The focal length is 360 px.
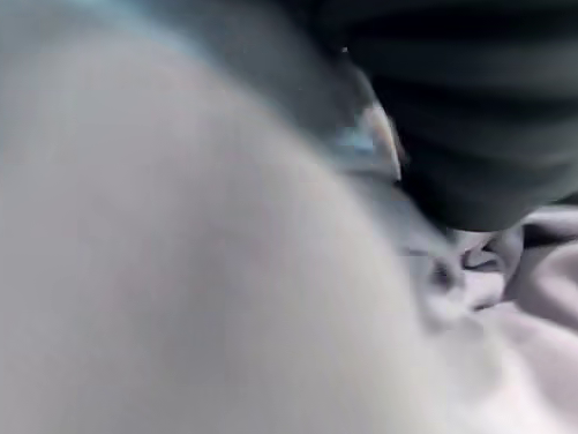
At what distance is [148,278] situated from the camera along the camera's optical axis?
6.8cm

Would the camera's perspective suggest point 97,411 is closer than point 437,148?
Yes

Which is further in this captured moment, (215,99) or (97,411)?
(215,99)

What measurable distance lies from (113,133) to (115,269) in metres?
0.03

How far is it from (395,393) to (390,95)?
0.08 meters

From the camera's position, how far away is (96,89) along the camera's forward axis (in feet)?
0.26

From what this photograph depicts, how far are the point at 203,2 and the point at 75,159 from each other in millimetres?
47

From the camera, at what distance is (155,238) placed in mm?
71

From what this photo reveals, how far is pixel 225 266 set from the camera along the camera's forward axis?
0.238 ft

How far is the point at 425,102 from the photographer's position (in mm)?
85

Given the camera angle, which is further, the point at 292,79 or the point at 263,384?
the point at 292,79

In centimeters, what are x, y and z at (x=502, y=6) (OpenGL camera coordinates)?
(4.5, 4.4, -7.6)

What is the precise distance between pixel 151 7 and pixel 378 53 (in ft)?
0.18

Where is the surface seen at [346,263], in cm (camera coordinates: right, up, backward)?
(1.3, -1.1, -8.2)

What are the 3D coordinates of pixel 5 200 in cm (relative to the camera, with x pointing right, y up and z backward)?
(-5.0, 0.3, -6.7)

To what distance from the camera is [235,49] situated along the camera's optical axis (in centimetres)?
9.1

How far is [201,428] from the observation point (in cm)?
5.9

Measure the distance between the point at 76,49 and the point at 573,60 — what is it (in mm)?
112

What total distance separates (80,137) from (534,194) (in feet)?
0.34

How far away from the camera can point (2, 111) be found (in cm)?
7.3

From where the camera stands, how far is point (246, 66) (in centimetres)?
9.1
